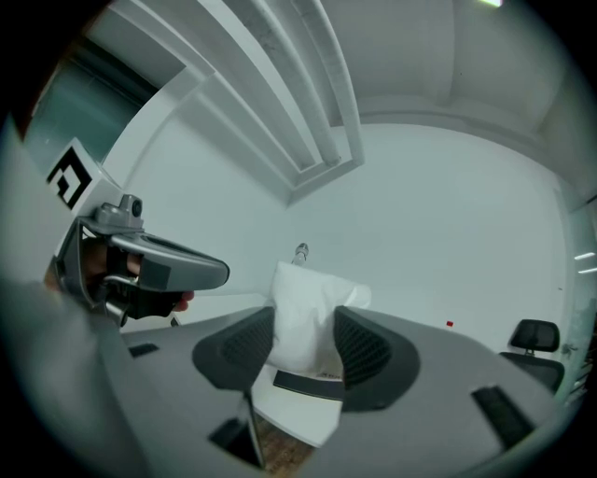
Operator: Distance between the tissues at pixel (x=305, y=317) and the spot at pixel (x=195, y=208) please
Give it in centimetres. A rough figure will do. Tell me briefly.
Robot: Around 70 centimeters, point to point.
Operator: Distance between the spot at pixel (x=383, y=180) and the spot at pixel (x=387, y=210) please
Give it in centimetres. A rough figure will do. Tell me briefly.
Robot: Around 22 centimeters, point to point.
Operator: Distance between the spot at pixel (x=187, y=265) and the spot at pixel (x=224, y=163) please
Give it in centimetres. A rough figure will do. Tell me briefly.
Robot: Around 74 centimeters, point to point.
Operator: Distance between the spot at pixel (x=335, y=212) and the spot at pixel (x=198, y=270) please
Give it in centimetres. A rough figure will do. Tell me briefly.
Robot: Around 88 centimeters, point to point.
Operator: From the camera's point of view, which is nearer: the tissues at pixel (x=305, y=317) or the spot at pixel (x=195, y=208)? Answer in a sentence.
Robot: I'd say the tissues at pixel (x=305, y=317).
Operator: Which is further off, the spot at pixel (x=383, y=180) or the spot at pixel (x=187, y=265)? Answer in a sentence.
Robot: The spot at pixel (x=383, y=180) sits farther back.
